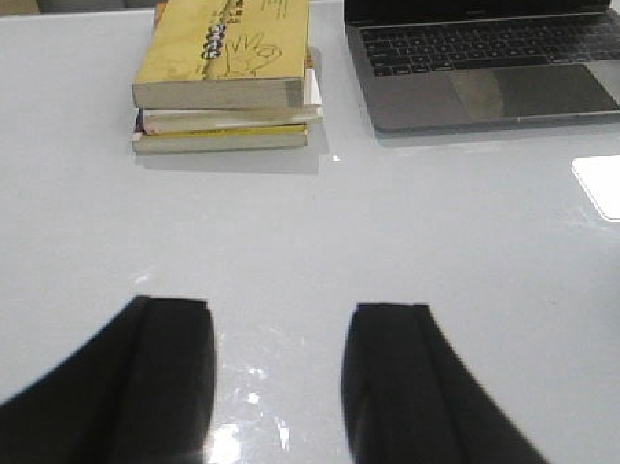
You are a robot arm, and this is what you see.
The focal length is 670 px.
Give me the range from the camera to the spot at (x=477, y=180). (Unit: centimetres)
55.5 centimetres.
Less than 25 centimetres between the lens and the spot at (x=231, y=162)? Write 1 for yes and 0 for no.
0
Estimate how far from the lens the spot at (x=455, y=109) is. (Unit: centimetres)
61.8 centimetres.
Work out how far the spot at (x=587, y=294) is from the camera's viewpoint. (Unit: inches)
18.3 inches.
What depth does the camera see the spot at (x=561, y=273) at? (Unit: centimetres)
47.8 centimetres.
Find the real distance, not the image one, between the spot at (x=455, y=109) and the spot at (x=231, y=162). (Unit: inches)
8.3 inches.
